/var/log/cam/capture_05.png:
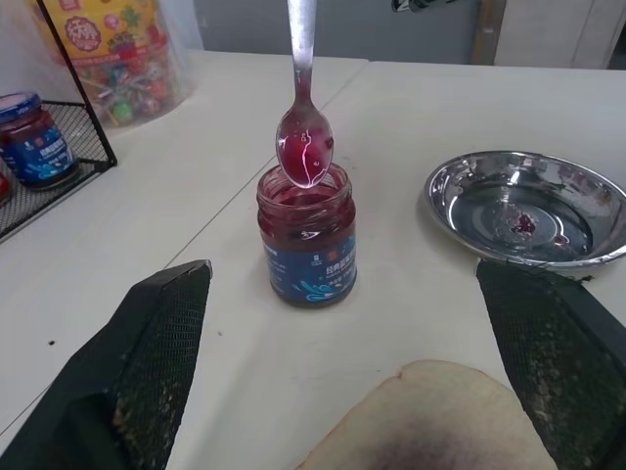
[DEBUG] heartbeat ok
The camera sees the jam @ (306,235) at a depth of 8 inches.
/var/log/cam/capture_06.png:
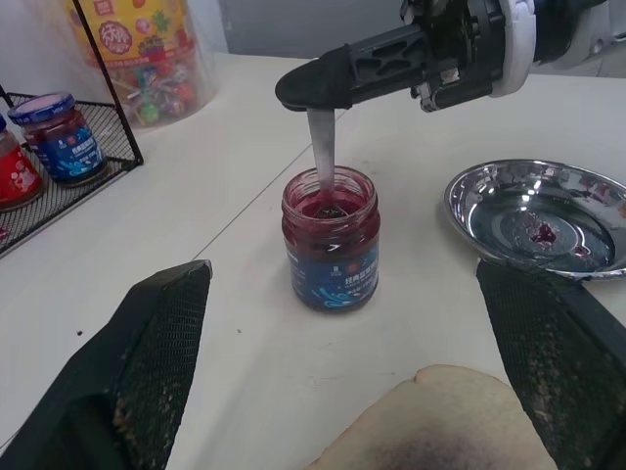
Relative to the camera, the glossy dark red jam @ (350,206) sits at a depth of 9 inches.
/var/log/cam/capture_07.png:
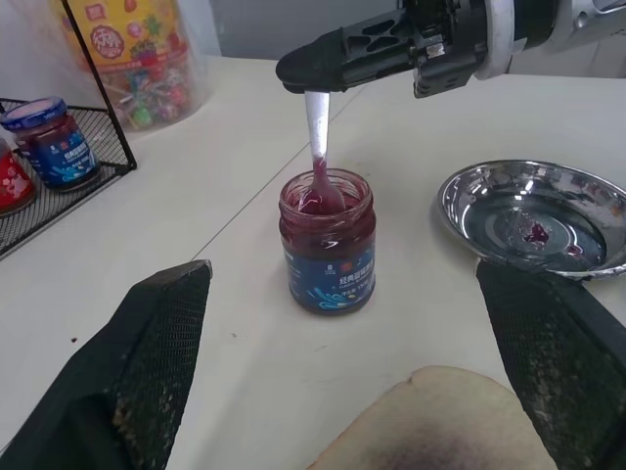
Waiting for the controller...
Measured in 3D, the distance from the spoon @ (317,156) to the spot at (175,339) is 6 inches.
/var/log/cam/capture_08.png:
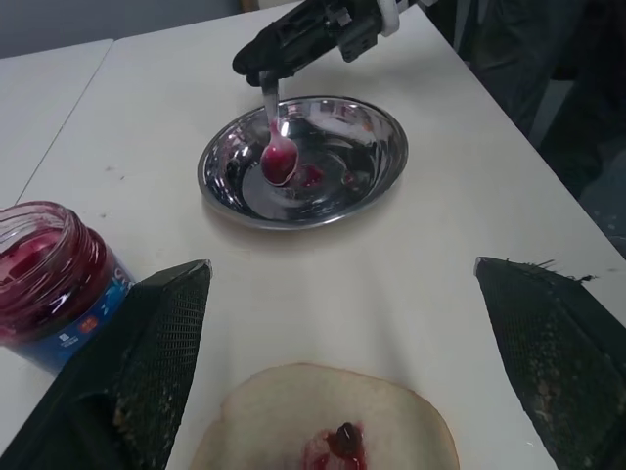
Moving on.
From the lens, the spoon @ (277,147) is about 11 inches away.
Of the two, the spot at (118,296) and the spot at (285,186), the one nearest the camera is the spot at (118,296).
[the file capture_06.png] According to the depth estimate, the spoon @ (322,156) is 8 inches from the camera.
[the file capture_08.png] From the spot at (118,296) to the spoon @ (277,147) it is 6 inches.
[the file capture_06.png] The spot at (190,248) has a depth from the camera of 12 inches.
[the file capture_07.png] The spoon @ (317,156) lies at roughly 9 inches from the camera.
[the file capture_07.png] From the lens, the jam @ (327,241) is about 8 inches away.
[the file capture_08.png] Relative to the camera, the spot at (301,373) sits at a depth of 7 inches.
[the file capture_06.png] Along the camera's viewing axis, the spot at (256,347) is 9 inches out.
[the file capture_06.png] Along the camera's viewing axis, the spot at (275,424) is 8 inches out.
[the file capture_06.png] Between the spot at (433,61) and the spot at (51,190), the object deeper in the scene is the spot at (51,190).
